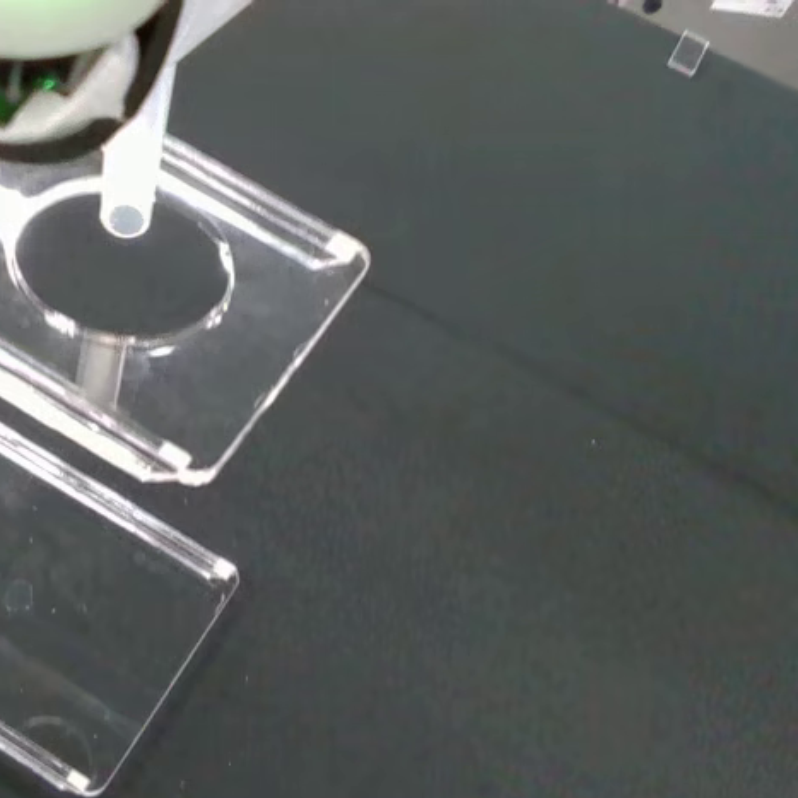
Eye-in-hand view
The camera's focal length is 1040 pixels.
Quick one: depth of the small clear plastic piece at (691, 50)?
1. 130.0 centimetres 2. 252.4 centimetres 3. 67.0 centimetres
3.
